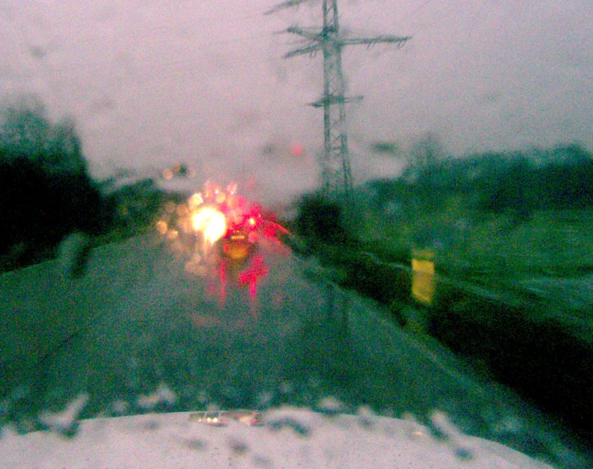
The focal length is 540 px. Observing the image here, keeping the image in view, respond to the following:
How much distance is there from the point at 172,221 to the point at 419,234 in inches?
2010

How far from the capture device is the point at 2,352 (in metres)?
5.63

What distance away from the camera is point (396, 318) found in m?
7.91

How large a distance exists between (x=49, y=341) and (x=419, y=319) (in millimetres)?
4789

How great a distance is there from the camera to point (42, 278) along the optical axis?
455 inches

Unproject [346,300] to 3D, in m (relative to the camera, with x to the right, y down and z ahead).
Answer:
(0.79, 1.10, 9.50)

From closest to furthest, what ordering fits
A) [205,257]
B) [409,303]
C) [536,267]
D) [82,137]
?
[409,303], [205,257], [536,267], [82,137]

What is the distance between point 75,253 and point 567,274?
23.3 metres

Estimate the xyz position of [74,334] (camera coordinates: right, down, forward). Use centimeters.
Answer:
(-299, 132, 690)

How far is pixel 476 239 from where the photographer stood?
7.64m

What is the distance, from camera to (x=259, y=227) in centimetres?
1988

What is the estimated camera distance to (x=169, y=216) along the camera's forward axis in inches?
2255

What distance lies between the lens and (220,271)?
19568 mm

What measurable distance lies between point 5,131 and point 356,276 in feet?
99.5

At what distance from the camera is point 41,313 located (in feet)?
25.1

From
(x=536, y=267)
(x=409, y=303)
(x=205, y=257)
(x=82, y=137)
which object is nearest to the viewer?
(x=409, y=303)

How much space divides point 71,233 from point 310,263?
20909 millimetres

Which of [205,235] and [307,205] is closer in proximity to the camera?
[205,235]

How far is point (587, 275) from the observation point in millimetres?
27783

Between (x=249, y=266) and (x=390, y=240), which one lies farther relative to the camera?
(x=249, y=266)

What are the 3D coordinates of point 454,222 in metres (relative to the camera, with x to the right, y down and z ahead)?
(2.38, -0.21, 8.83)

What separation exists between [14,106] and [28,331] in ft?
104

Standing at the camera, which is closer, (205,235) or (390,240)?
(390,240)
